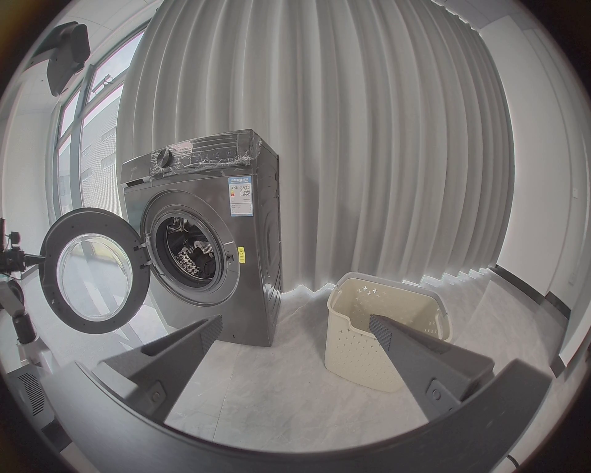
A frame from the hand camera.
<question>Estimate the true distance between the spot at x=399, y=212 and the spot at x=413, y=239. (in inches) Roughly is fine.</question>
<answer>~8 inches</answer>
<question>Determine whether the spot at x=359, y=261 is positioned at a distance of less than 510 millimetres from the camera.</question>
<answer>No</answer>
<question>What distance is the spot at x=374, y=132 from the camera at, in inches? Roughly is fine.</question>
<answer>~28 inches</answer>
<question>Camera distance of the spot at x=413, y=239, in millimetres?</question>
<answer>~893 millimetres</answer>
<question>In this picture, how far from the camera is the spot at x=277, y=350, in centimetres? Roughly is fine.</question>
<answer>~62 centimetres</answer>
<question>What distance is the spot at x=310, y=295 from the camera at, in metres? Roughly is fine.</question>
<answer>~1.00 metres</answer>
